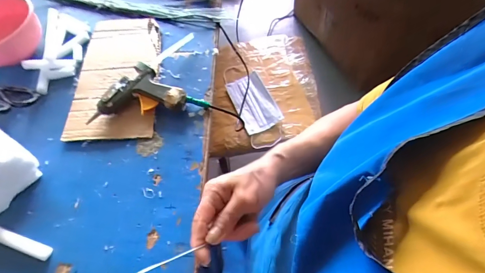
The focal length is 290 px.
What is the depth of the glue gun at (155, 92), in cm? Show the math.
Edges: (86, 122), (210, 105)
Real size ≈ 21.3 cm
Apparent size = √((210 − 86)² + (122 − 105)²) = 125 px
Depth = focal length × real size / apparent size = 290 × 21.3 / 125 = 49.4 cm
